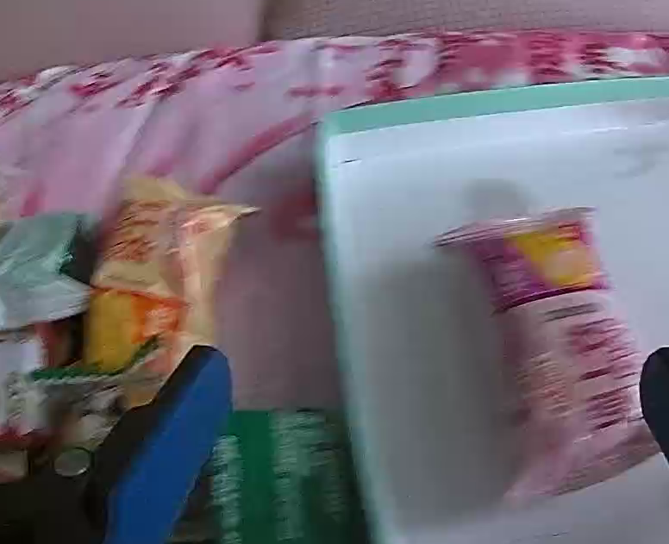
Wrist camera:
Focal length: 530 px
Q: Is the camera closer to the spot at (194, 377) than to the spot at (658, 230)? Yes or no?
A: Yes
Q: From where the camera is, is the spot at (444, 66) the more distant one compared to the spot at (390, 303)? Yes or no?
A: Yes
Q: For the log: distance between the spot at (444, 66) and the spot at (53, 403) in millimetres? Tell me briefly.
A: They're about 270 millimetres apart.
